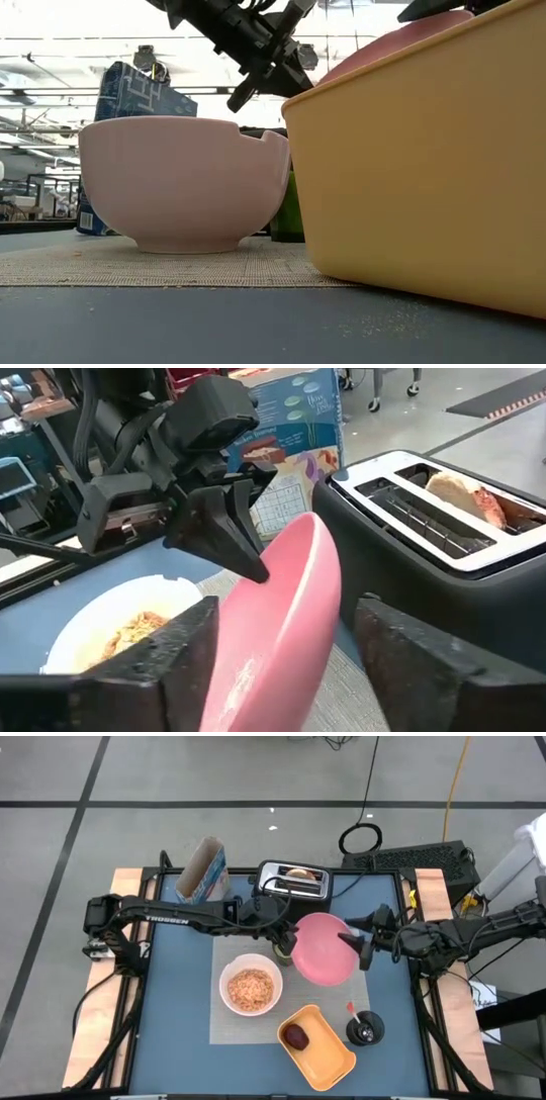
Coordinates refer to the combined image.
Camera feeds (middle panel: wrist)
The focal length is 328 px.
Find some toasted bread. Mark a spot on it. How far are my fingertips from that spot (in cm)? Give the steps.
Where the fingertips would meet: at (285, 607), depth ≈ 10.9 cm
Toasted bread: at (454, 488), depth ≈ 26.7 cm
Ahead = object depth - fingertip depth = 26.7 - 10.9 = 15.8 cm
Right of the fingertips ≈ 15.4 cm
Down from the fingertips ≈ -7.0 cm
Straight-line distance = √(ahead² + right² + down²) = √(15.8² + 15.4² + (-7.0)²) = 23.1 cm
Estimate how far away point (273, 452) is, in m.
0.489
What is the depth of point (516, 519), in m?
0.248
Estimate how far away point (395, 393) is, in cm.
350.2
